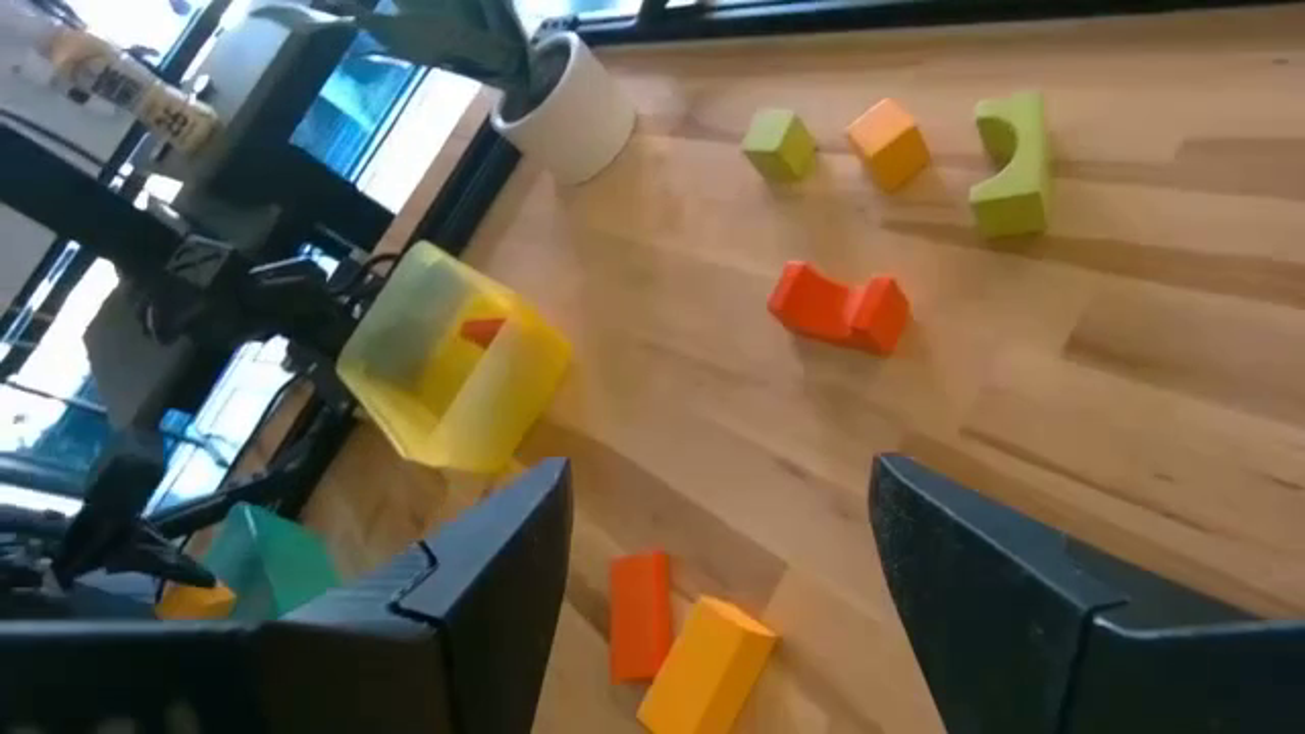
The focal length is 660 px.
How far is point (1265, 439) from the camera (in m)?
0.230
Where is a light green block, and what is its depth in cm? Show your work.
Position in the image: (1012, 196)
Endpoints: (1009, 96), (1009, 235)
Apparent span = 235 - 96 = 139 px
Real span ~ 6.5 cm
Distance = focal length * real span / apparent span = 660 * 6.5 / 139 = 30.9 cm
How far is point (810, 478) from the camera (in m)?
0.325
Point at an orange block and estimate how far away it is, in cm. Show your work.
Position in the image: (641, 571)
Endpoints: (641, 555), (641, 679)
Apparent span = 679 - 555 = 124 px
Real span ~ 5.9 cm
Distance = focal length * real span / apparent span = 660 * 5.9 / 124 = 31.4 cm
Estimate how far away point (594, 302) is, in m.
0.483
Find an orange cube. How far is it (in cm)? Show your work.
Position in the image: (885, 139)
Endpoints: (869, 111), (911, 176)
Apparent span = sqrt((911 - 869)**2 + (176 - 111)**2) = 77 px
Real span ~ 4.2 cm
Distance = focal length * real span / apparent span = 660 * 4.2 / 77 = 36.0 cm
